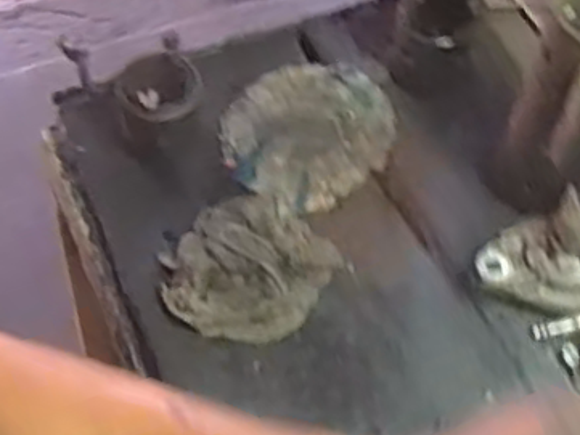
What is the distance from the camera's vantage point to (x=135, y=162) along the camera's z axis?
95.9cm

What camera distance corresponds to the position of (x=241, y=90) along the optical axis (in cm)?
102.1

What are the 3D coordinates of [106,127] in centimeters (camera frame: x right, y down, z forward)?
(-18.8, -9.2, 97.9)

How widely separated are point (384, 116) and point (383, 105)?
0.013 m

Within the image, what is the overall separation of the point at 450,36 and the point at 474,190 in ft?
0.518

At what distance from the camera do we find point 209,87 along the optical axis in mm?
1008

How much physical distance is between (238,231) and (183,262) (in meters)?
0.060

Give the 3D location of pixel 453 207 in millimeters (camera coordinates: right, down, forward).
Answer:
(161, -10, 933)

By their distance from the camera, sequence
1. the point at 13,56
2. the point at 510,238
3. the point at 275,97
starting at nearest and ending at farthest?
the point at 510,238 < the point at 275,97 < the point at 13,56

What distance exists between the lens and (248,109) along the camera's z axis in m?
1.003

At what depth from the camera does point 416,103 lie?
3.431 ft

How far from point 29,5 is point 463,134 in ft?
6.497

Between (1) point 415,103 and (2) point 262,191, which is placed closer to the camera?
(2) point 262,191

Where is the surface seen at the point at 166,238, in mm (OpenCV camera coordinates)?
(-118, 20, 914)

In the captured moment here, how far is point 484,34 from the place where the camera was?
982mm

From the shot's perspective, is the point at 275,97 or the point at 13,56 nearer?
the point at 275,97

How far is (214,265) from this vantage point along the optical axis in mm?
873

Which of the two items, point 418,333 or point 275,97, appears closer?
point 418,333

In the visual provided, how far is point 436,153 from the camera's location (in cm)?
98.1

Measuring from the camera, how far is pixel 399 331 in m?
0.891

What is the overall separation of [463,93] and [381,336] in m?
0.298

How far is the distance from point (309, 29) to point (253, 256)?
321mm

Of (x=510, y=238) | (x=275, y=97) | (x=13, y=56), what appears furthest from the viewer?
(x=13, y=56)
